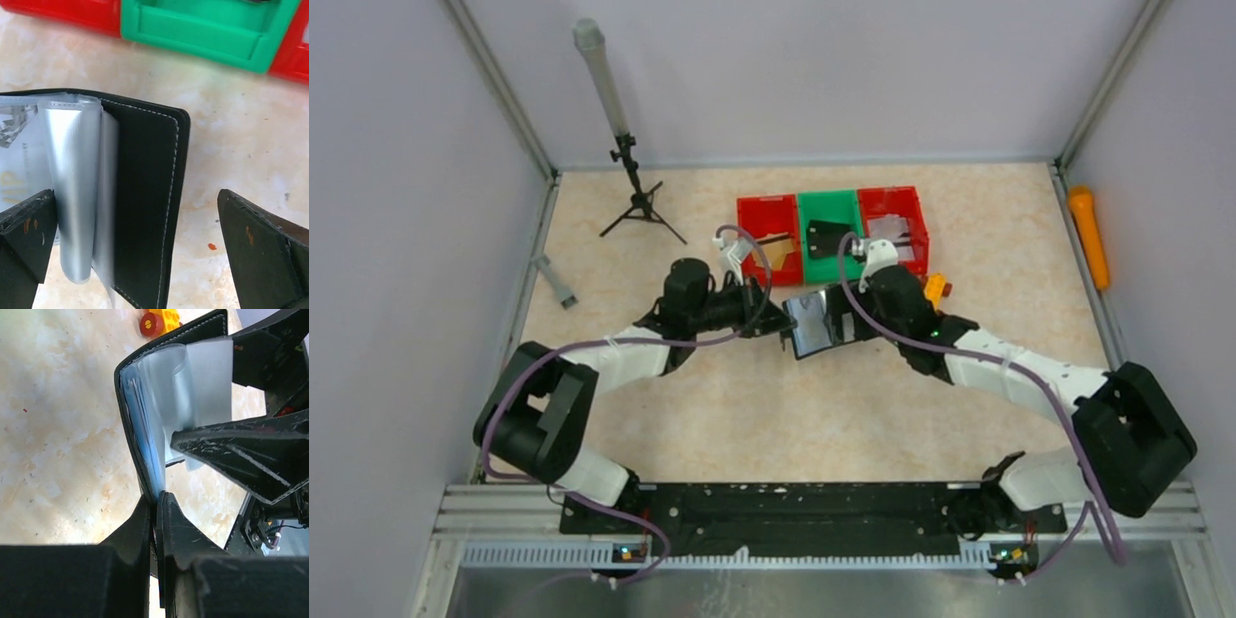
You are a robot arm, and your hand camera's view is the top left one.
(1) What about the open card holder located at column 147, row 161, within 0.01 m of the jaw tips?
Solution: no
